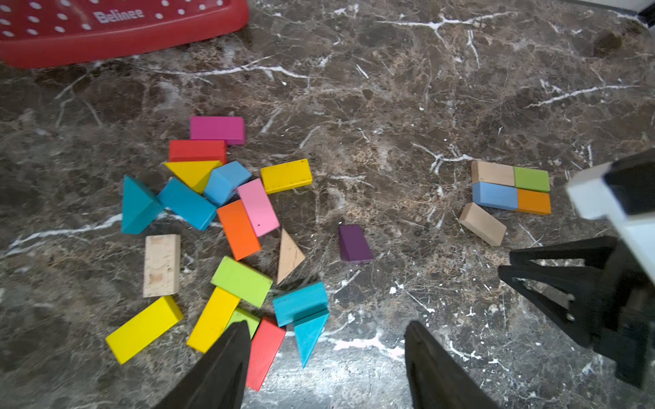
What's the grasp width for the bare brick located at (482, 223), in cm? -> approximately 3.4 cm
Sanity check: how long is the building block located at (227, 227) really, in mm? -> approximately 60 mm
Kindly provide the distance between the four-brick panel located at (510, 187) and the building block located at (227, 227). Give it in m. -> approximately 0.389 m
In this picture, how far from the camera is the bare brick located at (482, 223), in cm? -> approximately 31.5 cm
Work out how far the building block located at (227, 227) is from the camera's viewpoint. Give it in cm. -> approximately 26.1 cm
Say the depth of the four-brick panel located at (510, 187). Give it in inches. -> approximately 13.0 in
